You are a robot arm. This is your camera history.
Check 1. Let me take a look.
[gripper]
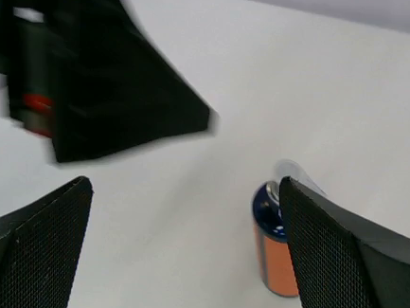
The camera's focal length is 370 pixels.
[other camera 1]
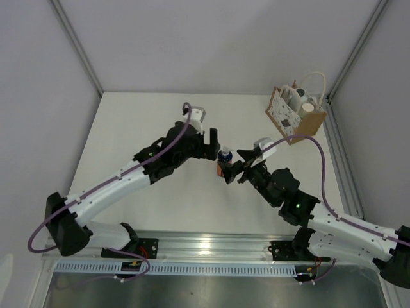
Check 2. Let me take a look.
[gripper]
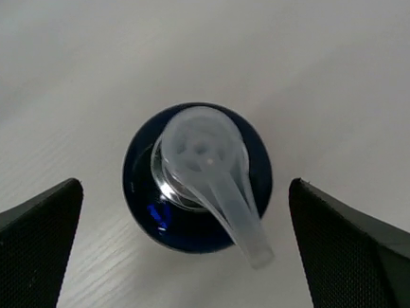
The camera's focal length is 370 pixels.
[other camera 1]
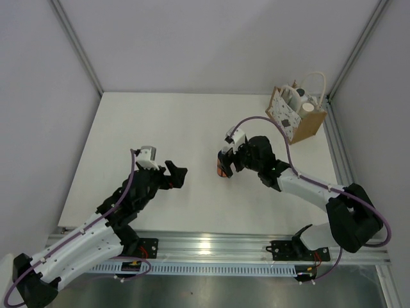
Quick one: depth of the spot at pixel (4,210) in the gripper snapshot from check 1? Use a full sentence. The spot at pixel (4,210) in the gripper snapshot from check 1 appears at a camera distance of 506 mm.
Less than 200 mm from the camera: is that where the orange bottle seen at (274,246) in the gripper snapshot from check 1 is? Nope
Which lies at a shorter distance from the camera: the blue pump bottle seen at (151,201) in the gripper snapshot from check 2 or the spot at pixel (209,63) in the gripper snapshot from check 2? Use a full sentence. Of the blue pump bottle seen at (151,201) in the gripper snapshot from check 2 and the spot at pixel (209,63) in the gripper snapshot from check 2, nearest the camera position is the blue pump bottle seen at (151,201) in the gripper snapshot from check 2.
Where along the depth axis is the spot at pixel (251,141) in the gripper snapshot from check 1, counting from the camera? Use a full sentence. The range from the camera to the spot at pixel (251,141) in the gripper snapshot from check 1 is 504 mm.
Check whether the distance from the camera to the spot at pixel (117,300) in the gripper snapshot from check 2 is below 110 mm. Nope
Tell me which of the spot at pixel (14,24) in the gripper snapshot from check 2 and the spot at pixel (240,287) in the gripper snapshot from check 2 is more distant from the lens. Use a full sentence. Seen from the camera, of the spot at pixel (14,24) in the gripper snapshot from check 2 and the spot at pixel (240,287) in the gripper snapshot from check 2 the further one is the spot at pixel (14,24) in the gripper snapshot from check 2.
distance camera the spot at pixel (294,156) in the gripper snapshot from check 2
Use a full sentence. In camera coordinates, the spot at pixel (294,156) in the gripper snapshot from check 2 has a depth of 267 mm.
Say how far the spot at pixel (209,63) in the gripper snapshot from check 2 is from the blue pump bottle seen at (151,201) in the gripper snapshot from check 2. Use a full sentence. The distance separating the spot at pixel (209,63) in the gripper snapshot from check 2 and the blue pump bottle seen at (151,201) in the gripper snapshot from check 2 is roughly 170 mm.
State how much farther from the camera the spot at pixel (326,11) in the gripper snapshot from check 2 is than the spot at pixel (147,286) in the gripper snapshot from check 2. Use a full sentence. The range offset of the spot at pixel (326,11) in the gripper snapshot from check 2 beyond the spot at pixel (147,286) in the gripper snapshot from check 2 is 48 mm.
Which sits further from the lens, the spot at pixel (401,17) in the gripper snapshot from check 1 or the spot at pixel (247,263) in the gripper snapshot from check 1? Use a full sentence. Comparing the spot at pixel (401,17) in the gripper snapshot from check 1 and the spot at pixel (247,263) in the gripper snapshot from check 1, the more distant object is the spot at pixel (401,17) in the gripper snapshot from check 1.
